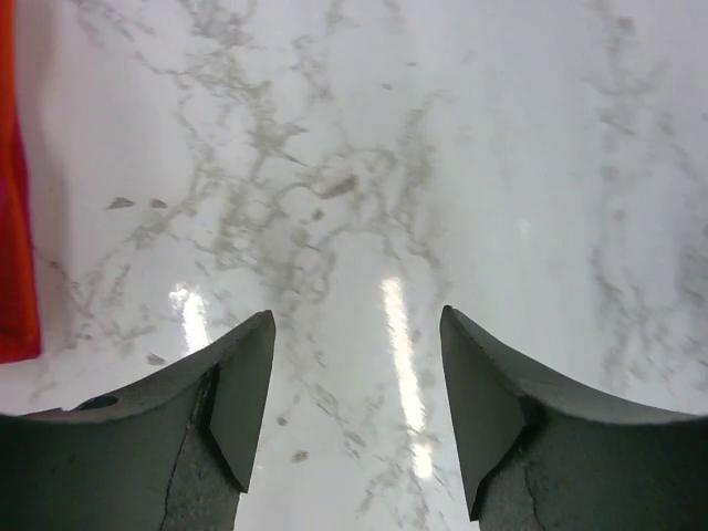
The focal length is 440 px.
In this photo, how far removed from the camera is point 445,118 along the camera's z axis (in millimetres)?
281

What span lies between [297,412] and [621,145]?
289 millimetres

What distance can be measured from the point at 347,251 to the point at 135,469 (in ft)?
0.704

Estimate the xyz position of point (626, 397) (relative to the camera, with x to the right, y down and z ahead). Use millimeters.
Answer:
(194, 95, 313)

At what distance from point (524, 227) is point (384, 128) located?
11.5cm

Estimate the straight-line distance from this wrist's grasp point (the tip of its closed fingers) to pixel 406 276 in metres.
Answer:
0.133

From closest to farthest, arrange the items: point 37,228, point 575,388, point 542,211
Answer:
1. point 575,388
2. point 37,228
3. point 542,211

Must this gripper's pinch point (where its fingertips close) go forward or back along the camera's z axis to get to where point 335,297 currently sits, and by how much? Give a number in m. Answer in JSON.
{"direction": "forward", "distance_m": 0.120}

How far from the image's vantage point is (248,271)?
0.850 feet

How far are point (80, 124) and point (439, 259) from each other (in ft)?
0.737

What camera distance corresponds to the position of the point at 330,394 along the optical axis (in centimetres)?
27.0

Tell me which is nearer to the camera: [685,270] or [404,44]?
[404,44]

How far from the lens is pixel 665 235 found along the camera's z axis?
0.316m

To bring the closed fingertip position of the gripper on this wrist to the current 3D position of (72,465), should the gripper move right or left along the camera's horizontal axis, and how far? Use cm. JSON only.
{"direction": "left", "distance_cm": 3.3}

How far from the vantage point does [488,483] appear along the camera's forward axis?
98mm

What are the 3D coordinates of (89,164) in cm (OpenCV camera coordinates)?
(-15.2, -5.8, 24.1)

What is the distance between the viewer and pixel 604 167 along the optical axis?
0.305 meters

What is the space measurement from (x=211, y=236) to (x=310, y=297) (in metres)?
0.068

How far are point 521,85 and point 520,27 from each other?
39 mm

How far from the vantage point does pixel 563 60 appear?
0.296m

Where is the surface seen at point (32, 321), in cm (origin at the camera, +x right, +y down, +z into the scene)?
(-17.6, 2.9, 23.0)

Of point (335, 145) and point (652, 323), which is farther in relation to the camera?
point (652, 323)

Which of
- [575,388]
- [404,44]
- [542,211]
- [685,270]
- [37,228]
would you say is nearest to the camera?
[575,388]

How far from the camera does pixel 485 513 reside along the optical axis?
0.101 meters

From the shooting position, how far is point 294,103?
26.2cm

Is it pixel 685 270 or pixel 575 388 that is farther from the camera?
pixel 685 270

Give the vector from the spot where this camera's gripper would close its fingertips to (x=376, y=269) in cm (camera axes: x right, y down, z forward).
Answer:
(1.2, -1.7, 12.5)
